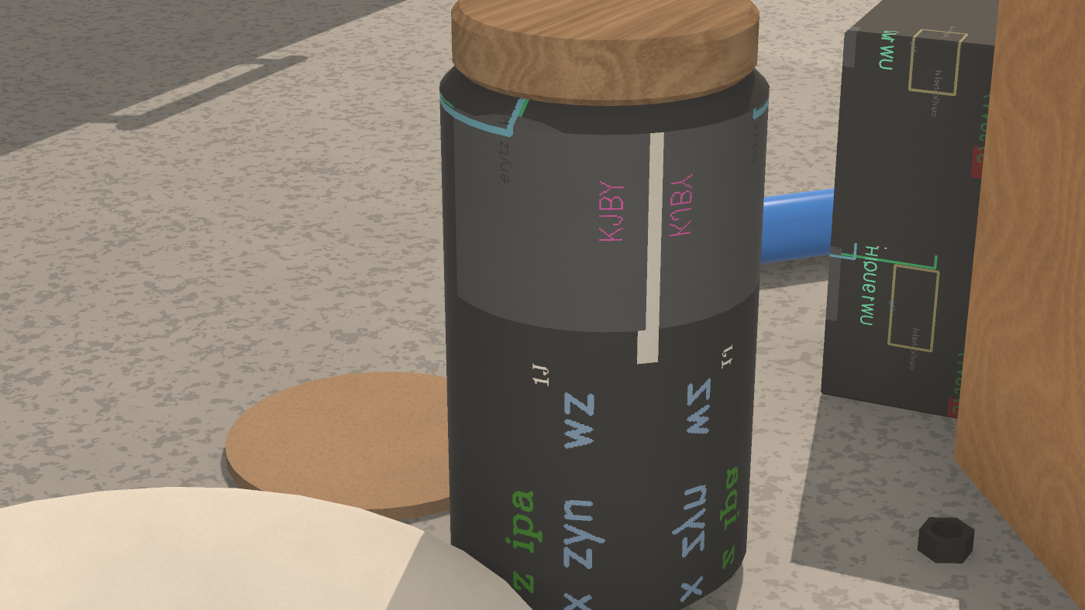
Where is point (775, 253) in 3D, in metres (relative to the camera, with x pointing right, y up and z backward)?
(0.086, 0.019, -0.665)

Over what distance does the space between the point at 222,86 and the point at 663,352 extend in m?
0.523

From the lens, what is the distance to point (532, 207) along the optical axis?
0.409m

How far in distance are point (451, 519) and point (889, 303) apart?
0.164 meters

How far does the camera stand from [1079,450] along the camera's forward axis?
17.93 inches

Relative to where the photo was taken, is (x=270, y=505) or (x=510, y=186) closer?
(x=510, y=186)

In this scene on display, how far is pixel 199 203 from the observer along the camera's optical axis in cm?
74.0

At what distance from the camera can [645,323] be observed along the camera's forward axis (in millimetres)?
417

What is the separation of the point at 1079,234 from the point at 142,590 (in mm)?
251

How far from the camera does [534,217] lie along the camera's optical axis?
41.0 centimetres

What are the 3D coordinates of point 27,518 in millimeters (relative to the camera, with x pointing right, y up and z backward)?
(-135, -56, -474)

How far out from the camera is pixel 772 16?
1021mm

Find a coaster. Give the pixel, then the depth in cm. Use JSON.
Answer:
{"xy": [349, 443], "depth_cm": 53.7}

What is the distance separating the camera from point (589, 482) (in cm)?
43.2

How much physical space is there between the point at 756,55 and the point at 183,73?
21.63 inches

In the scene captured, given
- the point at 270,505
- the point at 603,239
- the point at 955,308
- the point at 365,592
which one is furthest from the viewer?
the point at 955,308

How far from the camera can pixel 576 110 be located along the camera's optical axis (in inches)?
15.78

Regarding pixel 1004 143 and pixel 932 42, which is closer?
pixel 1004 143
